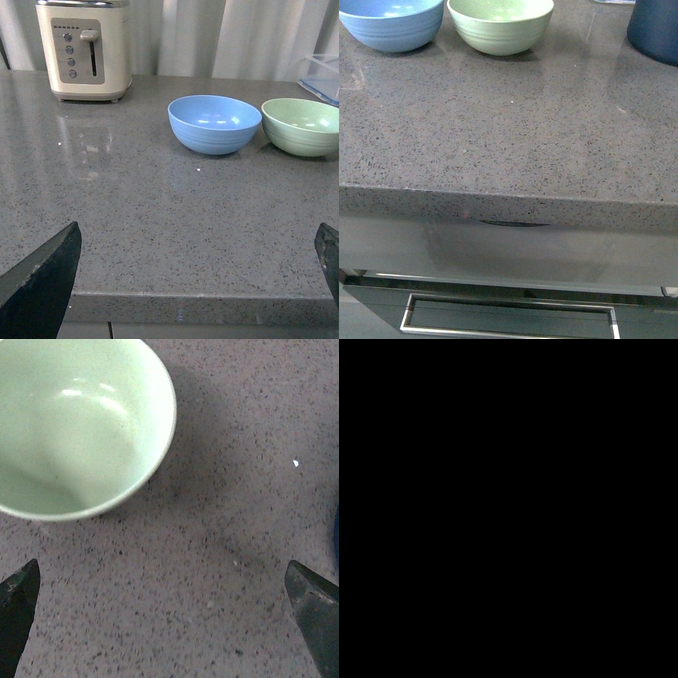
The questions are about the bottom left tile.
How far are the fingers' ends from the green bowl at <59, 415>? 6.7 in
